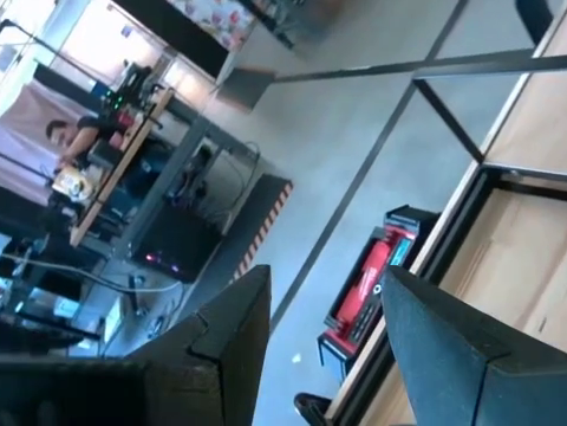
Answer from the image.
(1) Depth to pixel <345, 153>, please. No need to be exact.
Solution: 90 in
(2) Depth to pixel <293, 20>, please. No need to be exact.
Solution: 164 in
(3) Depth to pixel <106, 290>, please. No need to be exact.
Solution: 157 in
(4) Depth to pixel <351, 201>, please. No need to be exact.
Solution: 80 in
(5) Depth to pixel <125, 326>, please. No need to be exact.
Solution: 147 in
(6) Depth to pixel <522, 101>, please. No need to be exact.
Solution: 15 in
